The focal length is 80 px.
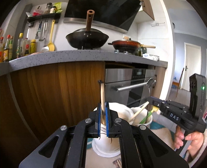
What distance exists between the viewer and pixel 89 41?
0.491m

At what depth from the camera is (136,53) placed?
40.02 inches

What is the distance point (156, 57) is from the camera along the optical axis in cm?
85.6

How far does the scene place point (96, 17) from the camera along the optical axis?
2.178ft

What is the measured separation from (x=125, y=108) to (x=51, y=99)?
0.300 metres

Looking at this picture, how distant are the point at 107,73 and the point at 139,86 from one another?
0.258 m

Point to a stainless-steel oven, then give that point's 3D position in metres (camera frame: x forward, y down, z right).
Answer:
(129, 82), at (0.507, -0.017, 0.171)

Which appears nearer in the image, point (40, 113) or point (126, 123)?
point (126, 123)

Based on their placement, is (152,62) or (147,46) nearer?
(152,62)

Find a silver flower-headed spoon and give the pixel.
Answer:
[150, 82]

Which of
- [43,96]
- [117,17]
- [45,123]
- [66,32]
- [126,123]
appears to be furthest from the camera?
[117,17]

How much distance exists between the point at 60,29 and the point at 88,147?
3.221 feet

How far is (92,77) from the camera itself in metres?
0.363

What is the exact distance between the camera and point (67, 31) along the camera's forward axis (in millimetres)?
653

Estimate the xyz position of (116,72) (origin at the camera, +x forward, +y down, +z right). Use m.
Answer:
(0.425, -0.069, 0.070)

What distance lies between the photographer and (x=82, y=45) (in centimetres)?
50.8

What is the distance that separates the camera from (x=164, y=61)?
86.8 centimetres

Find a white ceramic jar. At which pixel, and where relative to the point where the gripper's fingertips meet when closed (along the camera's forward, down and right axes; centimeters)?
(103, 144), offset (0.0, 8.7, 0.0)

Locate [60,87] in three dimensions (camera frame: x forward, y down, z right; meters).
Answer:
(0.298, 0.009, -0.179)

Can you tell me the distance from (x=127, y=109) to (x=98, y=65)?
0.255 m

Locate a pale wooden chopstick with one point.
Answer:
(102, 95)
